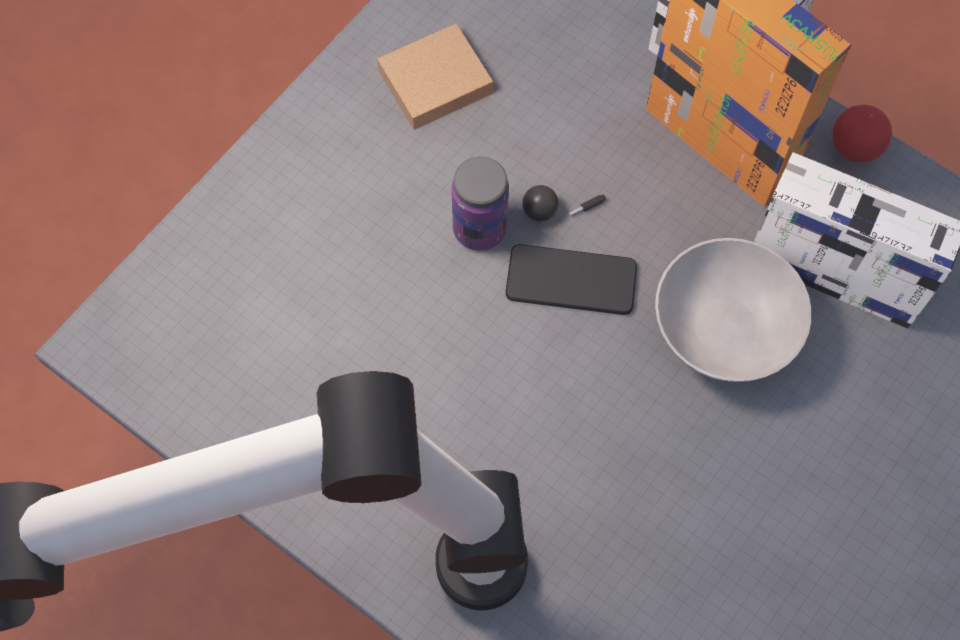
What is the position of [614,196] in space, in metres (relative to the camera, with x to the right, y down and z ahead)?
(0.160, -0.147, 1.665)

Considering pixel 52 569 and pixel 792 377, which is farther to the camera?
pixel 792 377

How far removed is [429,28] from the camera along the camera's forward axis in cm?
175.6

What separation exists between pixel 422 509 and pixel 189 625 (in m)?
1.249

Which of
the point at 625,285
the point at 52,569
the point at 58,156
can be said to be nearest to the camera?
the point at 52,569

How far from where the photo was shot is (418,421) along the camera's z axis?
155.3 cm

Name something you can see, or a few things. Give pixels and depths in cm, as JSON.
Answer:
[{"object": "plug", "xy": [590, 204], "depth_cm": 164.9}]

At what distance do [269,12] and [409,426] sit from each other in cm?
186.6

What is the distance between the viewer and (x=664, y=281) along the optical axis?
5.138 feet

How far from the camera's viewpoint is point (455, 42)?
67.46 inches

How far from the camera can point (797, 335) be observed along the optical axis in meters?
1.555

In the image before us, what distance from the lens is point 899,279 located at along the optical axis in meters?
1.515

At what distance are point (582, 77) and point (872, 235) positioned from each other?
0.441m

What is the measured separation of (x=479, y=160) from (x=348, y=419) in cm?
58.1

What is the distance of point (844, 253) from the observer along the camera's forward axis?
1.521m

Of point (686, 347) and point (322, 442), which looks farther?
point (686, 347)

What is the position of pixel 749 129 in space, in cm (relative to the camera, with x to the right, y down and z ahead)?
(30.2, -21.4, 156.5)

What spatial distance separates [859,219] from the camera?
1.476 m
